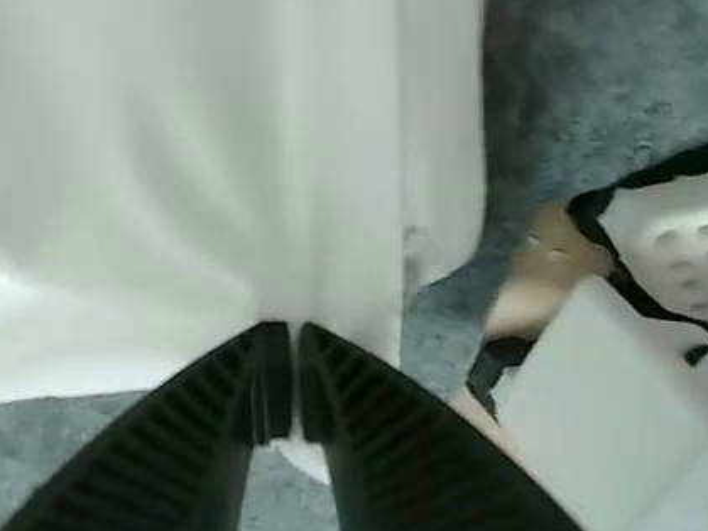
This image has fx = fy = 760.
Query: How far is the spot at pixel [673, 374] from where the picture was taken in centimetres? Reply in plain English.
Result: It's 14.9 cm away.
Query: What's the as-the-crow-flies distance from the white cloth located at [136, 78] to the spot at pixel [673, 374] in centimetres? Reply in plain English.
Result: ~11.9 cm
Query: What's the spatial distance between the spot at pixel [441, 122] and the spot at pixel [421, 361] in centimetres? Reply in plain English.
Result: Around 6.4 cm.
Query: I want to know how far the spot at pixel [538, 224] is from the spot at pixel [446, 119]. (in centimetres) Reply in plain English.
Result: Just about 4.1 cm.
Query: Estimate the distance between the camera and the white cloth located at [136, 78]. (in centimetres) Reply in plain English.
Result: Somewhere near 14.9 cm.
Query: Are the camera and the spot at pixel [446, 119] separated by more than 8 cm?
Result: yes
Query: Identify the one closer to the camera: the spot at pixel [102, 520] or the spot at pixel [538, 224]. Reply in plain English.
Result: That would be the spot at pixel [102, 520].
